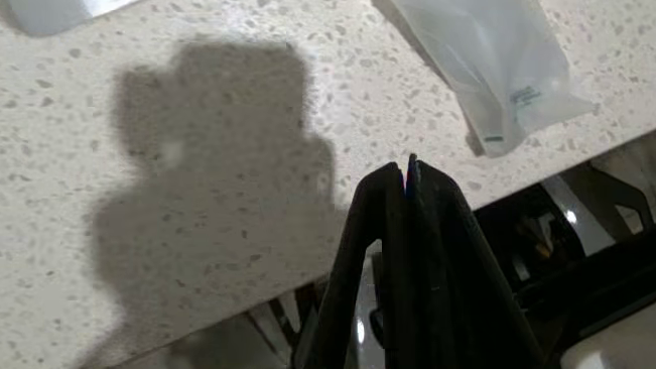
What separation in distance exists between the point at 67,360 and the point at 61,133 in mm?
90

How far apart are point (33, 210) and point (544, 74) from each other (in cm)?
21.3

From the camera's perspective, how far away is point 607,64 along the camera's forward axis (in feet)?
0.92

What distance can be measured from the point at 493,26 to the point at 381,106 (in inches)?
2.24

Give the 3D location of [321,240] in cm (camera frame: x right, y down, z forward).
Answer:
(-0.3, 2.3, 27.1)

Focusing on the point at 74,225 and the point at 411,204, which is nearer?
the point at 411,204

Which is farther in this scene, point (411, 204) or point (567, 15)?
point (567, 15)

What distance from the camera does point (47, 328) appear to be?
0.26m

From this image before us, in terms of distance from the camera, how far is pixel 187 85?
25.7cm

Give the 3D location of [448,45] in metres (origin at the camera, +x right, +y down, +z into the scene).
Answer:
(0.049, -0.057, 0.269)

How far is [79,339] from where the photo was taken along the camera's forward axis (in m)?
0.26

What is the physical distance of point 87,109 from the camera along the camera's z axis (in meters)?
0.25

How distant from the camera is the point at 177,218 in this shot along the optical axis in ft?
0.86

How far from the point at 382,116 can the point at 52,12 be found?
0.13 metres

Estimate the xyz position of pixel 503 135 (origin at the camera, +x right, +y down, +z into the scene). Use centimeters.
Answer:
(7.4, -2.1, 27.7)

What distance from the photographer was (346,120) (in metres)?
0.27

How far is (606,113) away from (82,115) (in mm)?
216

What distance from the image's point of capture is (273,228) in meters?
0.27

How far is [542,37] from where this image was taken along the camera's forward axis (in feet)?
0.90

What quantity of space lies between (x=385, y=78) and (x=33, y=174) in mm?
142

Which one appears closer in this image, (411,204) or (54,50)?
(411,204)
